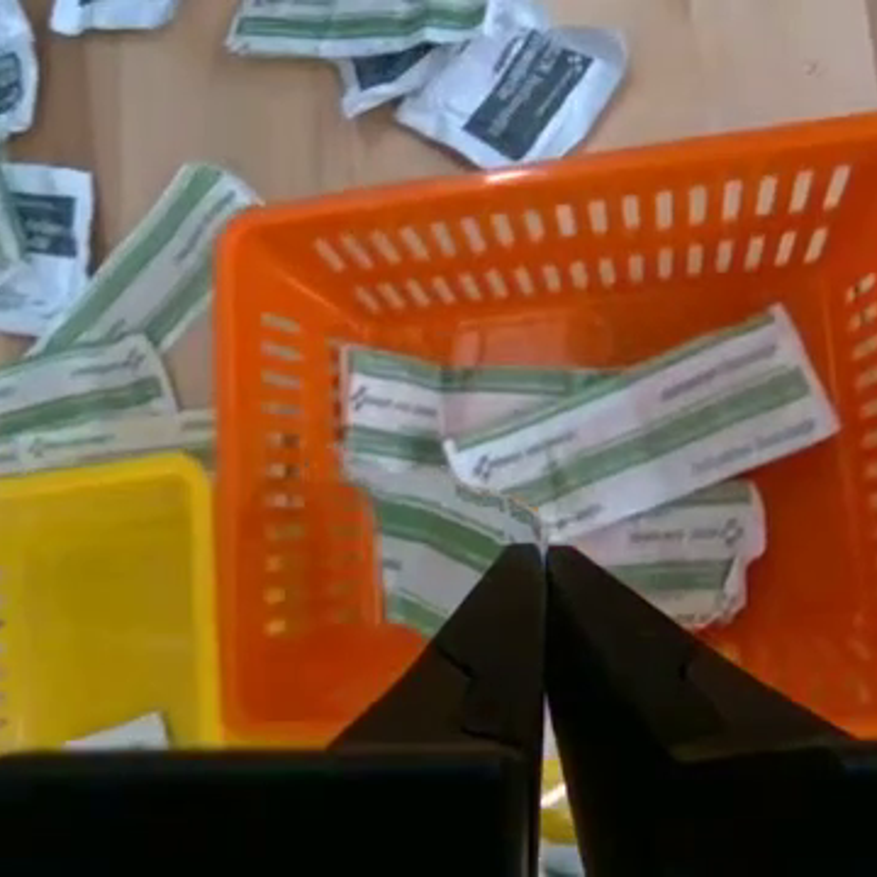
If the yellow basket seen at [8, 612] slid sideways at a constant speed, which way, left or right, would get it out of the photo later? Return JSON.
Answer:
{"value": "right"}
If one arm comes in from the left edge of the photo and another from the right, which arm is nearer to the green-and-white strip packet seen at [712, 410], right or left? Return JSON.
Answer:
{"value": "right"}
